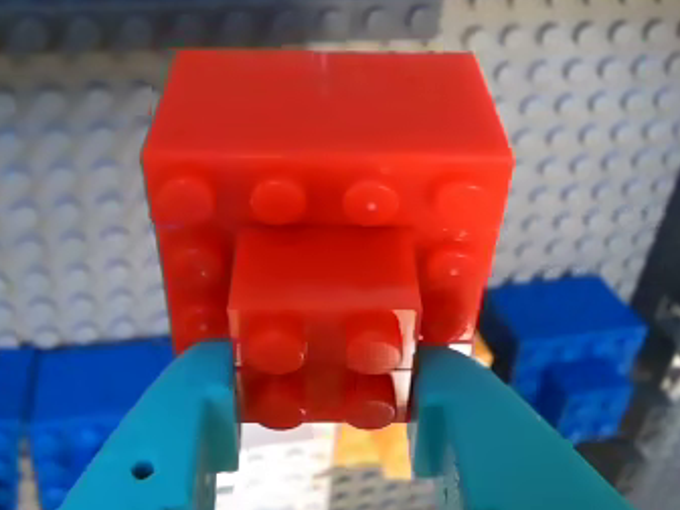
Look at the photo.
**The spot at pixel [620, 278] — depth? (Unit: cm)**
18.0

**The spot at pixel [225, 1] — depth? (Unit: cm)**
10.1

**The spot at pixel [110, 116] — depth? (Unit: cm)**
11.6

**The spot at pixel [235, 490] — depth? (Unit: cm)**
14.8

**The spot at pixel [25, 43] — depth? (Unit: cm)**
9.4

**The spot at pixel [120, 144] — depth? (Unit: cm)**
12.0

